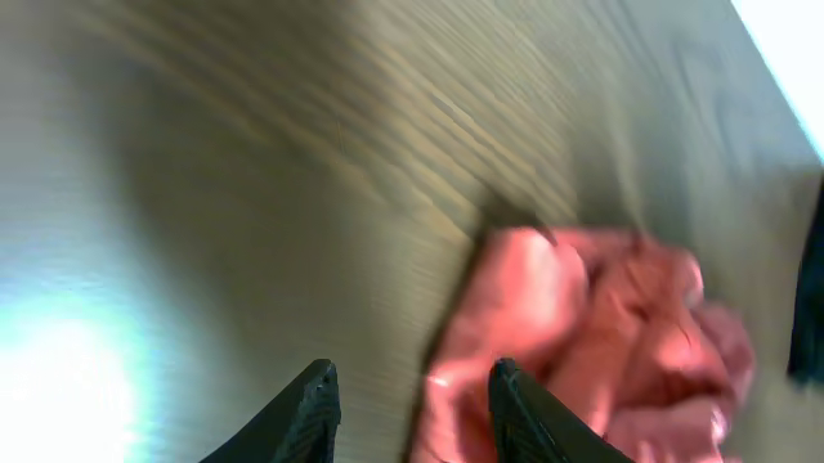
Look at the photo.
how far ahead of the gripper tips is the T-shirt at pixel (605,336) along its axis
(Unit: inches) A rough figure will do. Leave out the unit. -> 4
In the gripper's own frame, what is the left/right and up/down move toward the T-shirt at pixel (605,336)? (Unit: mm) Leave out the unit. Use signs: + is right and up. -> 106, -81
